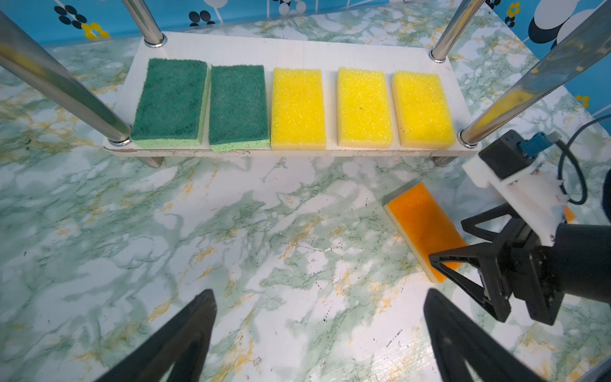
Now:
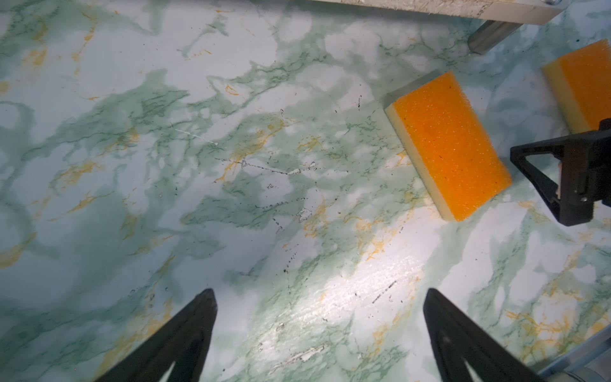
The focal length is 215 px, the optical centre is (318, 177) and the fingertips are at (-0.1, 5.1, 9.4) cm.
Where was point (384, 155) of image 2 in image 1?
[385, 236]
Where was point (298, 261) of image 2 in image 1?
[333, 313]
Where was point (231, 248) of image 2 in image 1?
[289, 303]
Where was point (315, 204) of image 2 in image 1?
[342, 272]
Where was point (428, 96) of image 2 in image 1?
[409, 198]
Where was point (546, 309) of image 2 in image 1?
[525, 357]
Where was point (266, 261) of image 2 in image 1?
[312, 312]
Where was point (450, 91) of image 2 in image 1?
[423, 195]
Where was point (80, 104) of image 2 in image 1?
[207, 213]
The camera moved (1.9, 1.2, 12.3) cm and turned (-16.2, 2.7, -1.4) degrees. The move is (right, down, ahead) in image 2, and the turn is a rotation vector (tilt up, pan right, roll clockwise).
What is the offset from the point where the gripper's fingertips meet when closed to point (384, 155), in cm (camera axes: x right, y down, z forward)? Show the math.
In image 1: (385, 236)
Lens distortion: small, but non-square pixels can throw off triangulation
Depth by eye ≈ 20.4 cm
Right of the camera = (x - centre x) · depth / focal length = (384 - 318) · 20.4 / 215 = 6.3 cm
Down from the camera = (y - centre y) · depth / focal length = (155 - 177) · 20.4 / 215 = -2.1 cm
From the fingertips = (right, down, depth) - fingertips = (6.3, -2.1, 20.4) - (-0.1, 5.1, 9.4) = (6.4, -7.2, 11.0) cm
Between the fingers? no
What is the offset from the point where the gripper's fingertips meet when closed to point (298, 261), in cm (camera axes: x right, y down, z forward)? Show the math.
In image 1: (333, 313)
Lens distortion: small, but non-square pixels can throw off triangulation
Depth by eye ≈ 18.0 cm
Right of the camera ≈ -1.7 cm
Down from the camera ≈ 6.6 cm
From the fingertips = (right, down, depth) - fingertips = (-1.7, 6.6, 18.0) - (-0.1, 5.1, 9.4) = (-1.6, 1.5, 8.6) cm
Between the fingers? no
